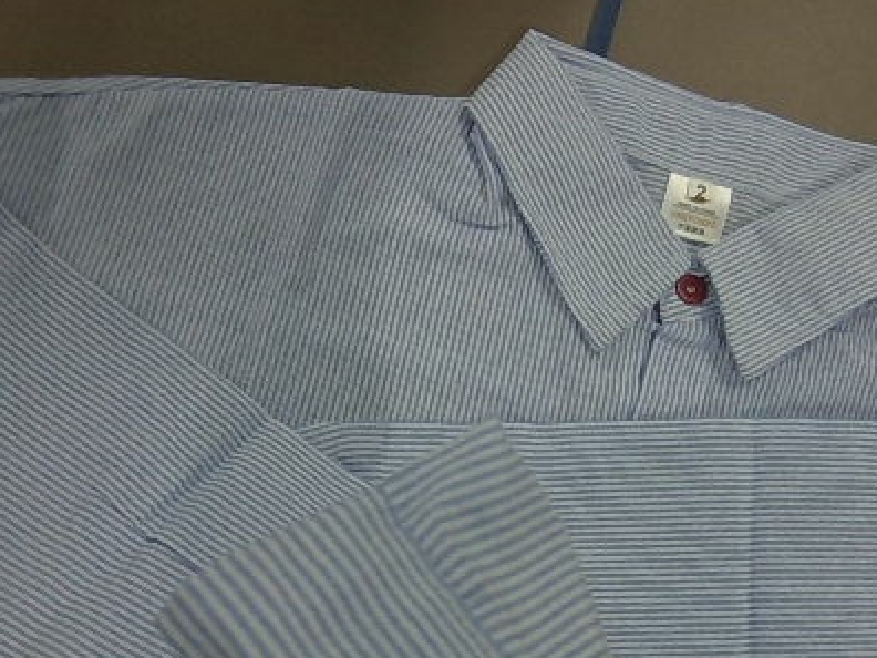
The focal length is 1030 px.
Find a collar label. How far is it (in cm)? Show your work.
Position in the image: (698, 202)
Opposite edges: (665, 201), (725, 216)
Apparent size = √((725 − 665)² + (216 − 201)²) = 62 px
True size ≈ 2.4 cm
Depth = focal length × true size / apparent size = 1030 × 2.4 / 62 = 39.9 cm
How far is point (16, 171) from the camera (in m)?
0.360
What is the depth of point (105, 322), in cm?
35.7
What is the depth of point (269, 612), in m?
0.176
